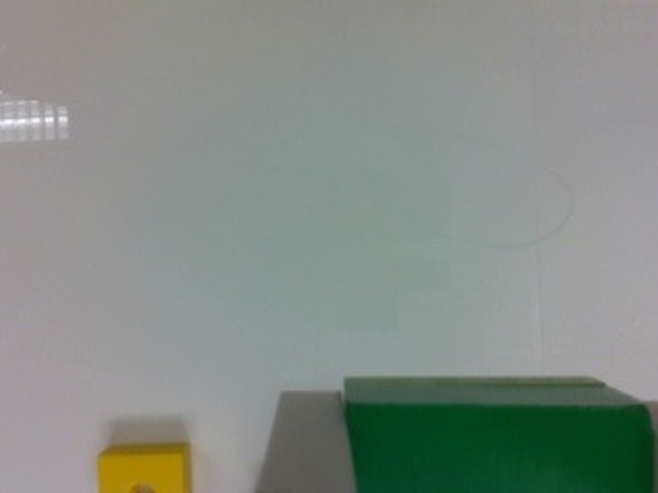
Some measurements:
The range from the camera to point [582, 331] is 38.2 cm.
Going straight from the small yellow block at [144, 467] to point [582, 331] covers 27.2 cm.
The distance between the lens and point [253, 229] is 38.3 cm.
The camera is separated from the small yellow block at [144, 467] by 37.1 cm.
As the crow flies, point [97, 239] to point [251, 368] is 12.2 cm.
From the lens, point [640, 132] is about 37.9 cm away.
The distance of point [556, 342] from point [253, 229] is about 19.5 cm.
